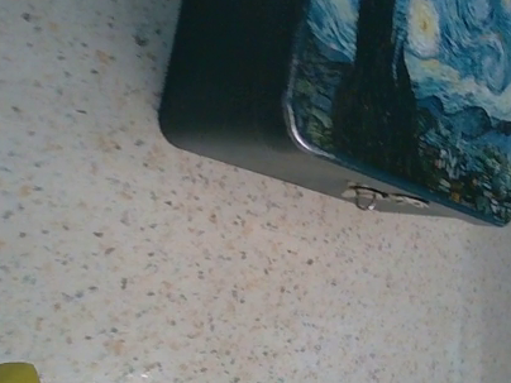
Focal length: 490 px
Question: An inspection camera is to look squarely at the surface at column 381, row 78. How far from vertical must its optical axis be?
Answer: 0°.

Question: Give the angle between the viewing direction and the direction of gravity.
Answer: 41°.

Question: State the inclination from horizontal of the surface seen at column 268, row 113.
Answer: 90°.

